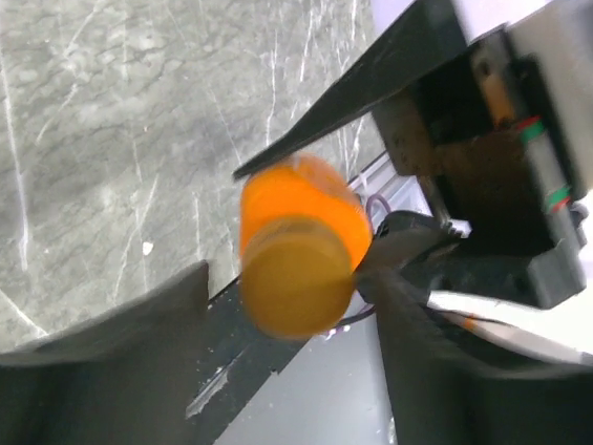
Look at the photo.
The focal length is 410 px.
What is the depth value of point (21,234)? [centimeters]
24.7 cm
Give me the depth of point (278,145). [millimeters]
177 mm
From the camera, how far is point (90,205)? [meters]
0.278 m
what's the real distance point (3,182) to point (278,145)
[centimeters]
17.2 cm
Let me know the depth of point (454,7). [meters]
0.117 m
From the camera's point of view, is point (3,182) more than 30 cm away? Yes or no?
No
